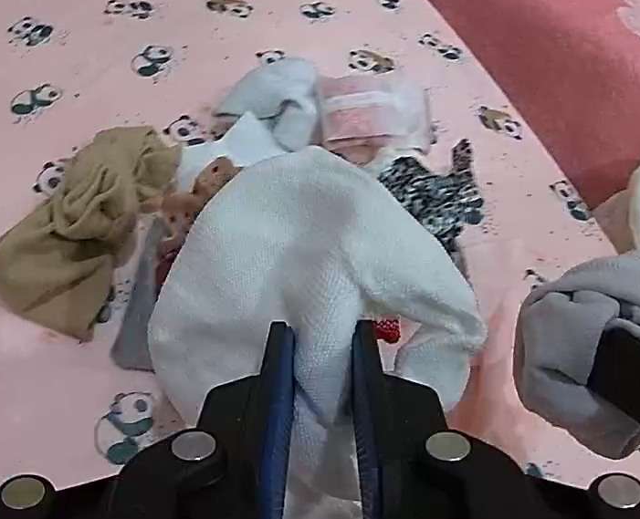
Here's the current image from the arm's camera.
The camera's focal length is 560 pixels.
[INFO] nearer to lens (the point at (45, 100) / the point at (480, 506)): the point at (480, 506)
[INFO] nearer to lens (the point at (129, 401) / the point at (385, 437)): the point at (385, 437)
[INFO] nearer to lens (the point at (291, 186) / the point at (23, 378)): the point at (291, 186)
